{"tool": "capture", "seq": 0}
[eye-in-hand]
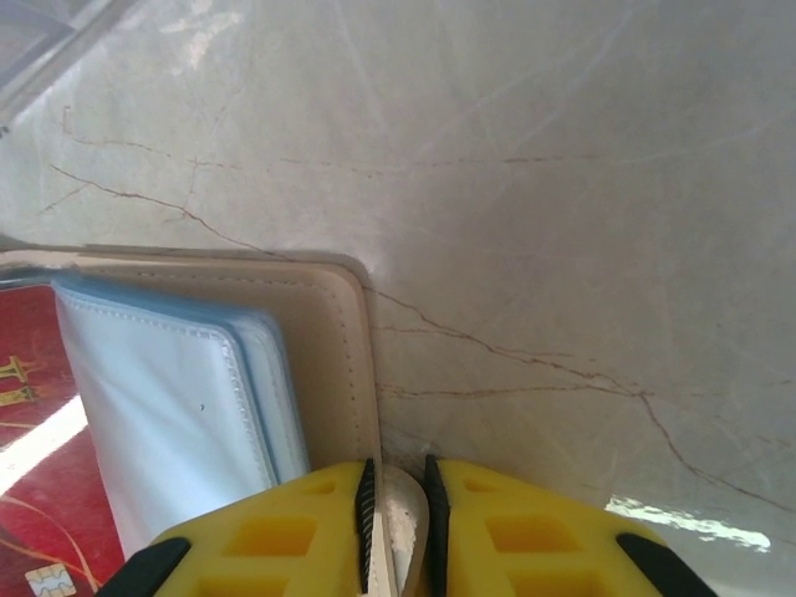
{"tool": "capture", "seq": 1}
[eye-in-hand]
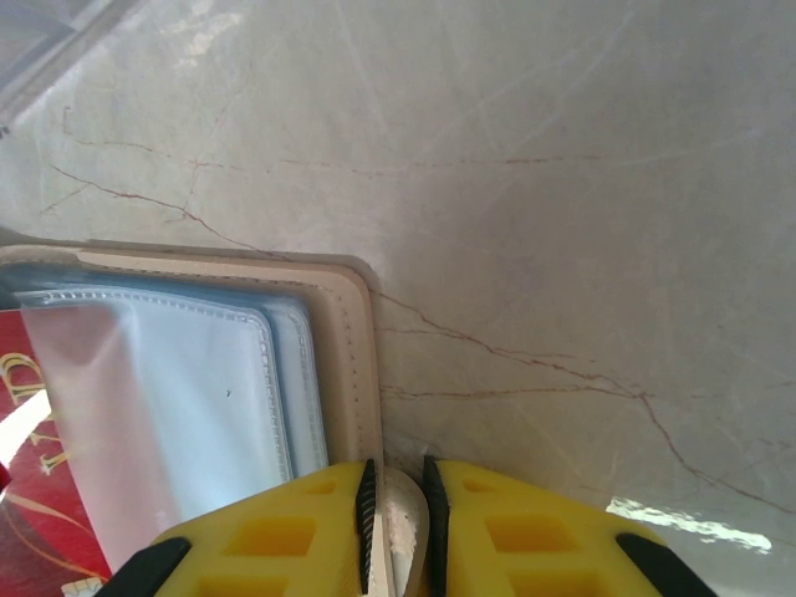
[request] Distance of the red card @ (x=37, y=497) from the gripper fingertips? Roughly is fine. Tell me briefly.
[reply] Measured at the fingertips, my distance to the red card @ (x=37, y=497) is 9 centimetres.
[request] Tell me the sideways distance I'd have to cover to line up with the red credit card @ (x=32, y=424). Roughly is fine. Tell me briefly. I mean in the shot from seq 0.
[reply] Measured left/right from the fingertips, the red credit card @ (x=32, y=424) sits 8 centimetres to the left.
